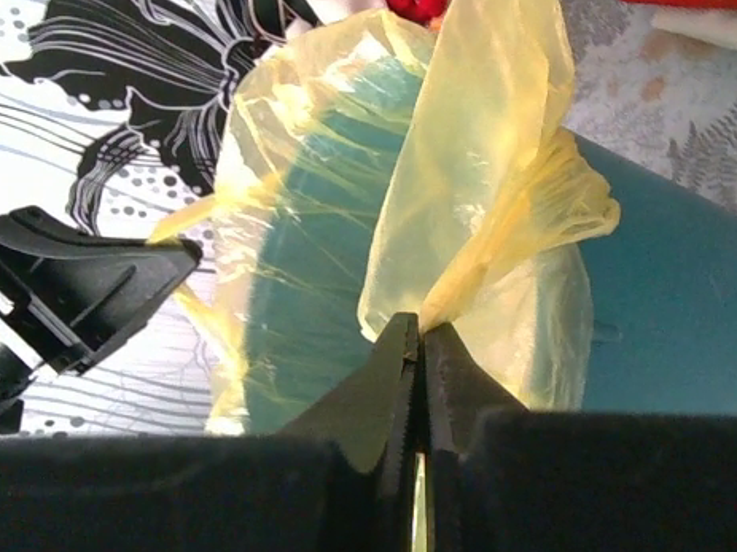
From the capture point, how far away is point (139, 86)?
2.665 ft

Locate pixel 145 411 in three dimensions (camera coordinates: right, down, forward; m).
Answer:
(-0.313, 0.190, 0.909)

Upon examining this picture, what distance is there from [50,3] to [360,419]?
836 millimetres

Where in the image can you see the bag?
[487,158]

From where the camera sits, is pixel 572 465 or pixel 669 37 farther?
pixel 669 37

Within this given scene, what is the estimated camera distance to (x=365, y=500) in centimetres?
4.8

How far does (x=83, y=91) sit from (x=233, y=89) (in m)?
0.188

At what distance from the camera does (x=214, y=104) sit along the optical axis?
2.825 feet

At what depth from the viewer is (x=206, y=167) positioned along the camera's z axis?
87.5 centimetres

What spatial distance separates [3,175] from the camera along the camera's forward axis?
30.08 inches

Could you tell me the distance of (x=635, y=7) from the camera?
509 millimetres

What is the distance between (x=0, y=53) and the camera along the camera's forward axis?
28.94 inches

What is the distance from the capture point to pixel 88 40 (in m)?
0.773

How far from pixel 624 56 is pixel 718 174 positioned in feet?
0.502

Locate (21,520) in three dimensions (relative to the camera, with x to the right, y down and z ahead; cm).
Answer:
(-1.8, 1.2, 3.3)

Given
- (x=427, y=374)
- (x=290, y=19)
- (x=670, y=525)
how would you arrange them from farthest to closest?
(x=290, y=19) > (x=427, y=374) > (x=670, y=525)

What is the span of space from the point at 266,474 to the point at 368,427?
4.8 centimetres

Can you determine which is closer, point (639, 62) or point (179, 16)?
point (639, 62)
